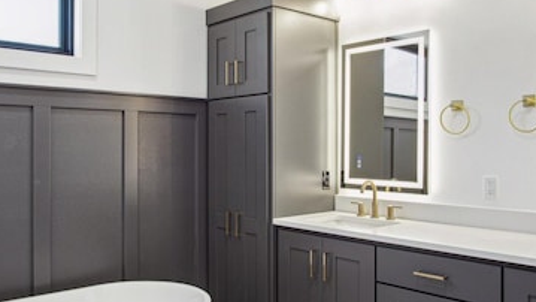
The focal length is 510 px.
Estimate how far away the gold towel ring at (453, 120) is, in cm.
279.4
